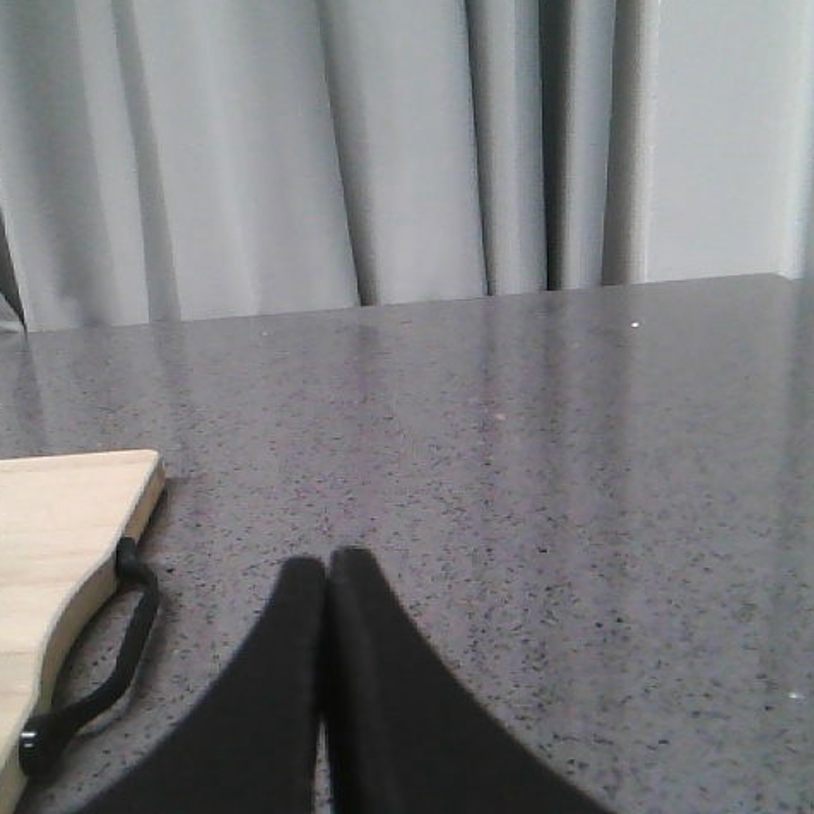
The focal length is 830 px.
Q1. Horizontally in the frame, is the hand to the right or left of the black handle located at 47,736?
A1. Right.

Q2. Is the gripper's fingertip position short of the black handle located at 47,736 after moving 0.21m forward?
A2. No.

